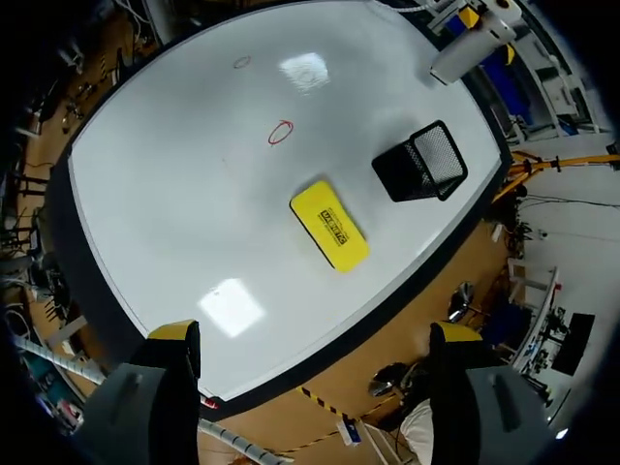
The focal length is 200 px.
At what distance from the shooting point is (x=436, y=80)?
0.29 meters

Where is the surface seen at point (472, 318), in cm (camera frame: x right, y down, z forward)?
(157.4, 81.1, 147.7)

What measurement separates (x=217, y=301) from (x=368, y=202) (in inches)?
9.68

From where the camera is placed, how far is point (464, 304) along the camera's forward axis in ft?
4.47

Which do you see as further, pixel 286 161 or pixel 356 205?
pixel 356 205

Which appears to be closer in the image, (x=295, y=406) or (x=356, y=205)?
(x=356, y=205)

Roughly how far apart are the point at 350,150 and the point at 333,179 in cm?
5.1

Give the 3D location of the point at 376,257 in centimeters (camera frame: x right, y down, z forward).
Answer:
(8.8, 2.9, 28.3)

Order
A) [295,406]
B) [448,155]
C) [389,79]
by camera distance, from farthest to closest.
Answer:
[295,406]
[389,79]
[448,155]

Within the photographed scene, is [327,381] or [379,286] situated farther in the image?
[327,381]

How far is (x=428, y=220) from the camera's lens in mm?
300

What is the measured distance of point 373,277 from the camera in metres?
0.28

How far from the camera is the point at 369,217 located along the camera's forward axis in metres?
0.28

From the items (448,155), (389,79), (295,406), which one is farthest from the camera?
(295,406)

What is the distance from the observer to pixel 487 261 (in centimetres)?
145.9

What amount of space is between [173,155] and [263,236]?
172 mm

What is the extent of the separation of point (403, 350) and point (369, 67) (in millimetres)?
1653

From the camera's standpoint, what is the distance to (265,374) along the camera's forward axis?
0.26 m

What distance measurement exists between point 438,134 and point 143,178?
0.40 m

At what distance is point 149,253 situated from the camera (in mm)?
213

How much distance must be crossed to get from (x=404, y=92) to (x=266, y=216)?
1.074ft

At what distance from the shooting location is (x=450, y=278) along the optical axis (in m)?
1.33

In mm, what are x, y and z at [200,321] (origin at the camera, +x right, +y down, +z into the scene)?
(-161, 117, 236)
